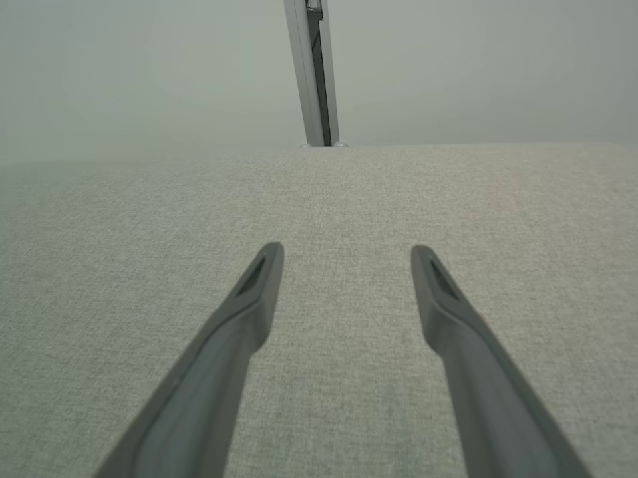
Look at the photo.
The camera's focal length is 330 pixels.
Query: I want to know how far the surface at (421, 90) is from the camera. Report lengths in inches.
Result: ~23.7 inches
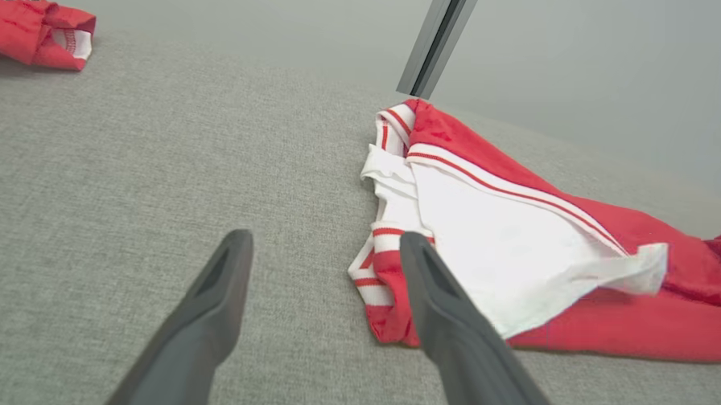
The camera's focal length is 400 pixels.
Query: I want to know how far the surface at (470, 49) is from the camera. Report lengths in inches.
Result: ~28.4 inches
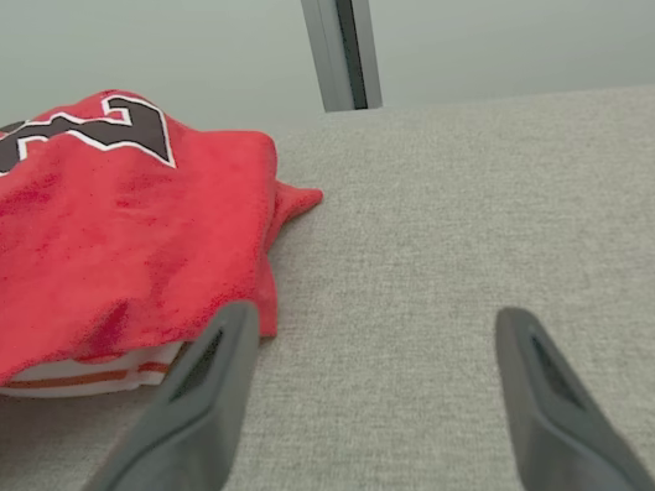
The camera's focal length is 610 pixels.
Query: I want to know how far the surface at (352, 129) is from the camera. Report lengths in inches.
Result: ~15.5 inches
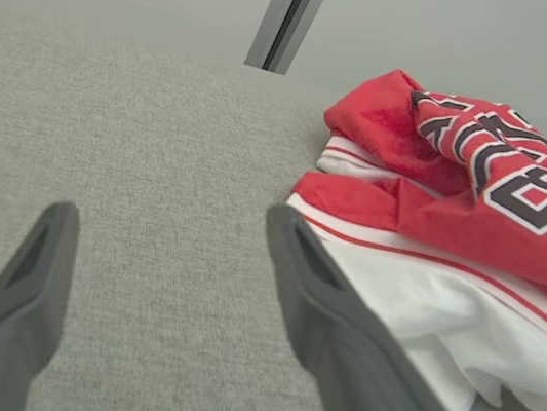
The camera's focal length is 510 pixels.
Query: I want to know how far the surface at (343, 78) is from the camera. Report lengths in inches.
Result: ~31.3 inches
